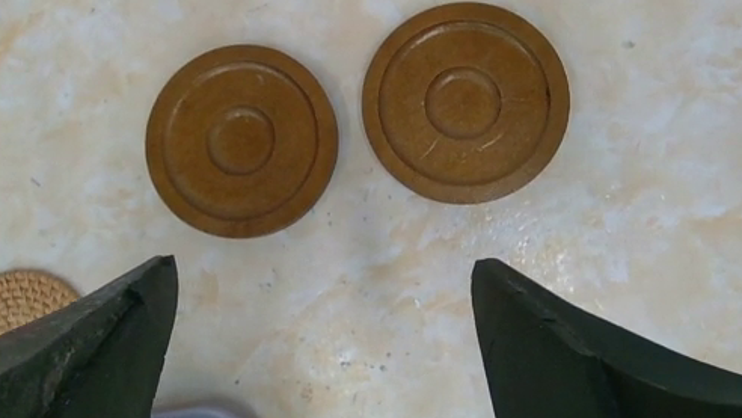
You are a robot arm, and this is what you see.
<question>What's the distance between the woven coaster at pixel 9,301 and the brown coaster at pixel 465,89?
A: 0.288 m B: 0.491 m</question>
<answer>A</answer>
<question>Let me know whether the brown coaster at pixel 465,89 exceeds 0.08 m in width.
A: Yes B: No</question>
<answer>A</answer>
